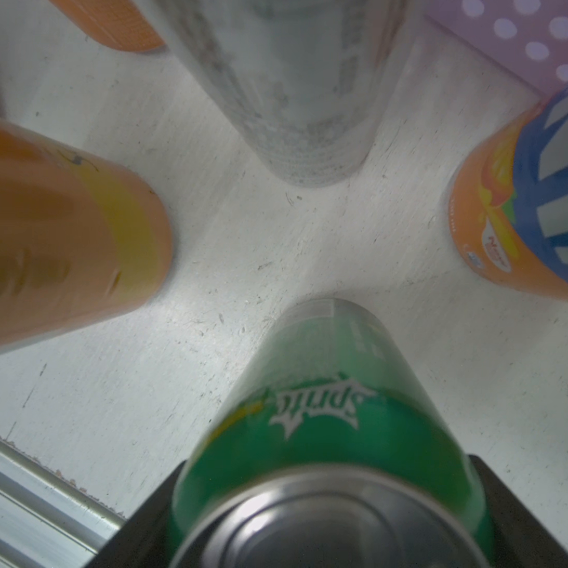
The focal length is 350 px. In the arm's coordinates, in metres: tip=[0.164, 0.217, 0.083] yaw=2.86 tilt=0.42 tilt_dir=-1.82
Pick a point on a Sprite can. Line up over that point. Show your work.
Sprite can: at (326, 431)
Spot straight below the gripper: (309, 376)
Gap right in the picture ≈ 0.004 m
Gap up in the picture ≈ 0.026 m, ignoring height (the point only appears below the landing spot because of the viewpoint)
Picture right, in the arm's axes = (cos(yaw), sin(yaw)) = (cos(2.86), sin(2.86)) = (-0.961, 0.278)
Picture up, in the arm's axes = (-sin(yaw), cos(yaw)) = (-0.278, -0.961)
Move = gap right × picture right + gap up × picture up = 0.004 × (-0.961, 0.278) + 0.026 × (-0.278, -0.961) = (-0.011, -0.024) m
New position = tip + move = (0.164, 0.217) + (-0.011, -0.024) = (0.153, 0.193) m
Distance to move = √((-0.011)² + (-0.024)²) = 0.026 m
Lined up before moving (within 0.02 m)? 0.026 ≥ 0.02, so no
